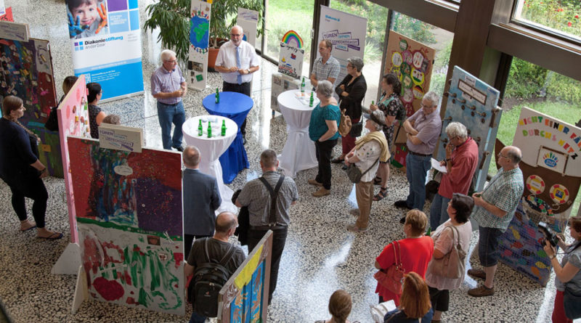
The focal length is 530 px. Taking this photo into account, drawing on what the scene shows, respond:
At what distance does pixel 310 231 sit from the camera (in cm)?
643

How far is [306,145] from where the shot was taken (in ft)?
25.0

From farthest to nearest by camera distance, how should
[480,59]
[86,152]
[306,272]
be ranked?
[480,59]
[306,272]
[86,152]

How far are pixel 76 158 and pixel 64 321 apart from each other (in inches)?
63.6

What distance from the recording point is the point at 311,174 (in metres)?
7.68

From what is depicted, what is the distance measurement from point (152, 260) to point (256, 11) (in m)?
5.96

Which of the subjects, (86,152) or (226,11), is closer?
(86,152)

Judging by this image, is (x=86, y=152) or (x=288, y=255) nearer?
(x=86, y=152)

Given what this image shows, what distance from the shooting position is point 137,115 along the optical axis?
898 cm

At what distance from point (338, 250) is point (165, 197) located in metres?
2.45

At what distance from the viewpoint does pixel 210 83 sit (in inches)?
412

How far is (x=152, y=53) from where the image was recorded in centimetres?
1189

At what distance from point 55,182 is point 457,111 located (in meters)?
5.25

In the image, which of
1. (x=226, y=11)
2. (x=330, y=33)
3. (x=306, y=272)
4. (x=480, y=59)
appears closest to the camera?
(x=306, y=272)

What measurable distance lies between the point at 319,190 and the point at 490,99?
2.54 meters

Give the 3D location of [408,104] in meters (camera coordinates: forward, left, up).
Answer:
(7.47, -1.66, 0.80)

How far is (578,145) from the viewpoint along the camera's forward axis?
16.3 feet

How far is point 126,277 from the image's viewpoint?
4949 mm

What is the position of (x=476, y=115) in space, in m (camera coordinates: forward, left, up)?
(5.97, -2.09, 0.51)

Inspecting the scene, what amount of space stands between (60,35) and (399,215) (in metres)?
9.83

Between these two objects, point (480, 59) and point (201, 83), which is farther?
point (201, 83)

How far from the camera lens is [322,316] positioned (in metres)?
5.22

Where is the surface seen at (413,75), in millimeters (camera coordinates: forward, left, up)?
(7250, -1682, 1181)
